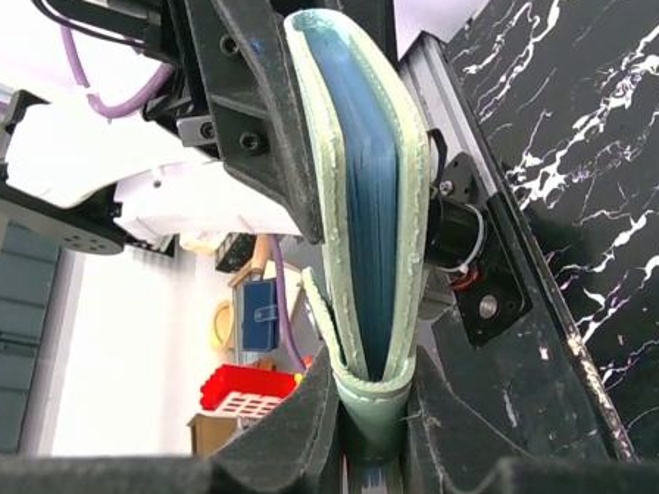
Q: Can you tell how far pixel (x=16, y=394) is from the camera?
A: Approximately 215 cm.
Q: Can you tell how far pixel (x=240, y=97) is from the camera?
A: Approximately 18 cm.
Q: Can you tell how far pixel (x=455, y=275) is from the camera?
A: Approximately 54 cm.
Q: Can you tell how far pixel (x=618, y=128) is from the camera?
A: Approximately 43 cm.
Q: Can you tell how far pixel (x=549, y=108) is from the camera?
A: Approximately 50 cm.
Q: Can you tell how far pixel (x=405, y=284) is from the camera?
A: Approximately 10 cm.
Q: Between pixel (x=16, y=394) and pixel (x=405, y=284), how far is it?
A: Approximately 240 cm.
